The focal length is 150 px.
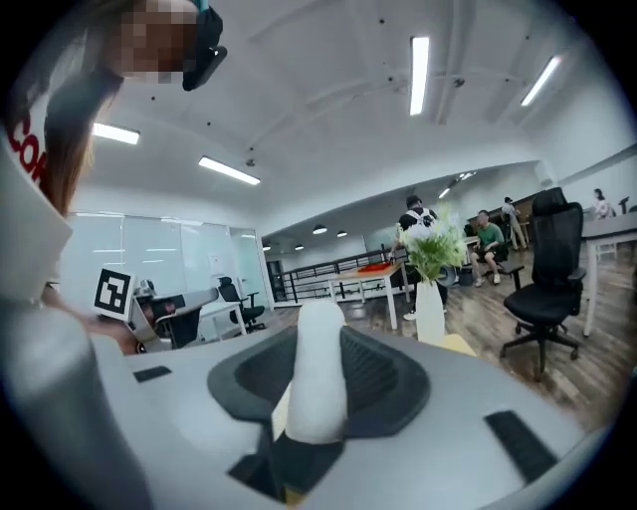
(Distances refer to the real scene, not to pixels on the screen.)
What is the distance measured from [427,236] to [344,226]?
588.1 centimetres

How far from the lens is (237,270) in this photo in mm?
3173

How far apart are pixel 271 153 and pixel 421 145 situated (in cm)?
332.1

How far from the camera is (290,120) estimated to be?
2.255 meters

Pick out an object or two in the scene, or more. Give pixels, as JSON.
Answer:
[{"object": "black office chair", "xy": [548, 268]}]

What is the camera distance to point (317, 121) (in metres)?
2.370

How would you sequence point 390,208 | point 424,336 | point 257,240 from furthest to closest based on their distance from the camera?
point 390,208 → point 257,240 → point 424,336

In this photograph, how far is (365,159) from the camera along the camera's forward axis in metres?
2.932

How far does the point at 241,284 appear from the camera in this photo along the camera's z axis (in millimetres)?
3164

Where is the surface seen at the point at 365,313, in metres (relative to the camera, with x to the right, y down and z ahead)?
(0.791, 1.007, 2.338)

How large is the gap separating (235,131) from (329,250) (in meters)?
4.954

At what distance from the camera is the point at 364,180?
297.4cm

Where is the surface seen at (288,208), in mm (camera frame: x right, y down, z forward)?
(-783, -1149, 3772)

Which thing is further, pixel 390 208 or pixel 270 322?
pixel 390 208

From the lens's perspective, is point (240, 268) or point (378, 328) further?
point (240, 268)

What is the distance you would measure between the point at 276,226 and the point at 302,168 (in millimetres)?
1666

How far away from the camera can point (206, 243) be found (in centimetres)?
264.9

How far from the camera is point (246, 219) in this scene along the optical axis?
371.1cm
